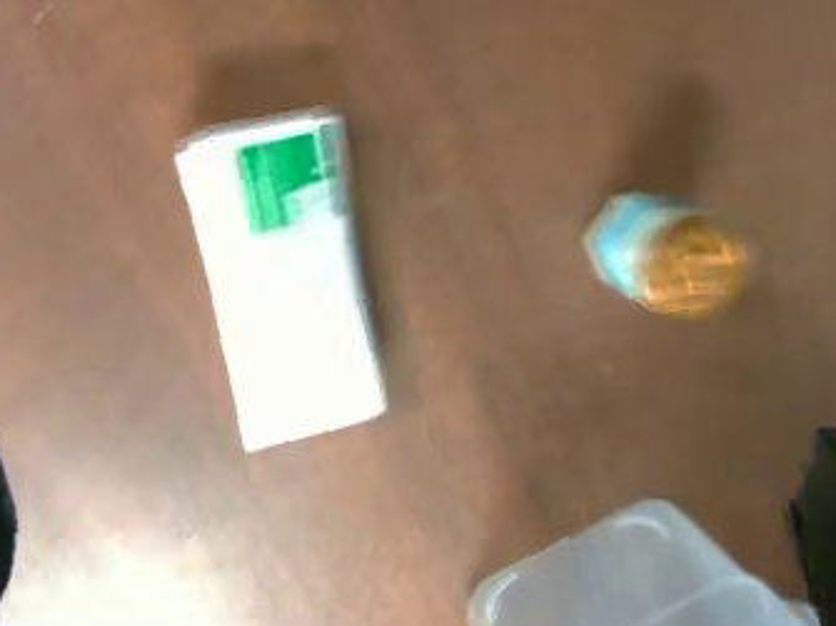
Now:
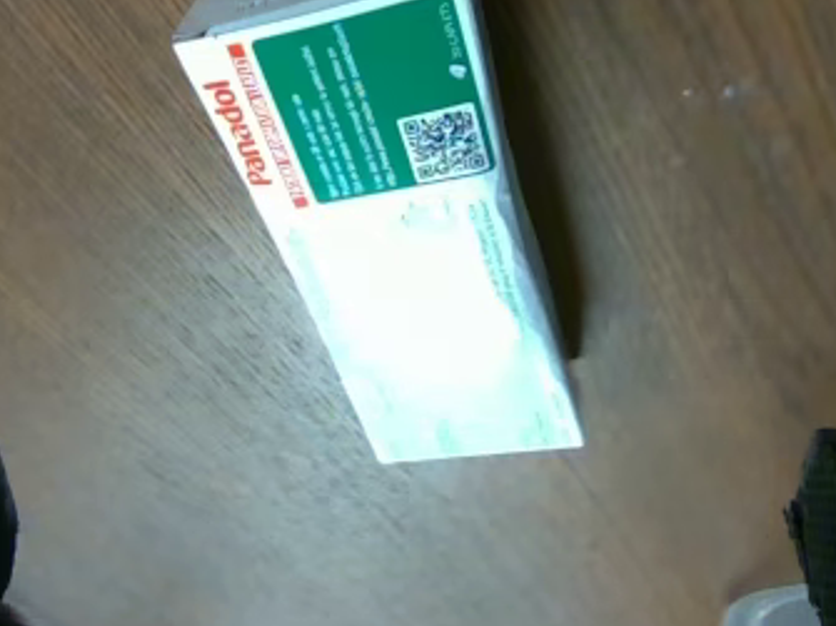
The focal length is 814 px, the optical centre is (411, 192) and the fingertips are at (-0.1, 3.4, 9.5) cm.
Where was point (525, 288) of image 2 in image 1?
[356, 301]
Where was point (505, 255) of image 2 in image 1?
[345, 277]
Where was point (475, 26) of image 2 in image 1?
[342, 143]
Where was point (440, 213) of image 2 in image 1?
[312, 243]
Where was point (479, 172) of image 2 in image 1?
[336, 217]
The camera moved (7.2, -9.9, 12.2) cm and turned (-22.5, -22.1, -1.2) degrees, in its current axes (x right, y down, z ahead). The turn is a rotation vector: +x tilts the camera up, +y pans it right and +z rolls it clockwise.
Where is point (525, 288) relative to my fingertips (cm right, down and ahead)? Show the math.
Match in image 1: (356, 301)
Lens distortion: small
Without the rotation = (356, 301) rotated by (22.5, 22.1, 1.2) degrees = (688, -29)
Disparity in y = -29 - 288 = -317 px
Pixels from centre = -29 - 192 = -221 px
Depth = (focal length · move down - pixels from centre · move ahead) / disparity = (814 · (-9.9) - (-221) · 12.2) / (-317) = (-8058.6 - (-2696.2)) / (-317) = -5362.4 / (-317) = 16.9 cm
Right of the camera = (x - centre x) · depth / focal length = (525 - 411) · 16.9 / 814 = 2.4 cm
Down from the camera = (y - centre y) · depth / focal length = (288 - 192) · 16.9 / 814 = 2.0 cm
From the fingertips = (right, down, depth) - fingertips = (2.4, 2.0, 16.9) - (-0.1, 3.4, 9.5) = (2.5, -1.4, 7.4) cm
Would the fingertips close on that exact spot? no
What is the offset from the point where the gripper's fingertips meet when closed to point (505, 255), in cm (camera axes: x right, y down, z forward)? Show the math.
Match in image 1: (345, 277)
Lens distortion: small
Without the rotation = (345, 277) rotated by (22.5, 22.1, 1.2) degrees = (677, -56)
Disparity in y = -56 - 255 = -311 px
Pixels from centre = -56 - 192 = -248 px
Depth = (focal length · move down - pixels from centre · move ahead) / disparity = (814 · (-9.9) - (-248) · 12.2) / (-311) = (-8058.6 - (-3025.6)) / (-311) = -5033 / (-311) = 16.2 cm
Right of the camera = (x - centre x) · depth / focal length = (505 - 411) · 16.2 / 814 = 1.9 cm
Down from the camera = (y - centre y) · depth / focal length = (255 - 192) · 16.2 / 814 = 1.3 cm
From the fingertips = (right, down, depth) - fingertips = (1.9, 1.3, 16.2) - (-0.1, 3.4, 9.5) = (2.0, -2.1, 6.7) cm
Would the fingertips close on that exact spot? no
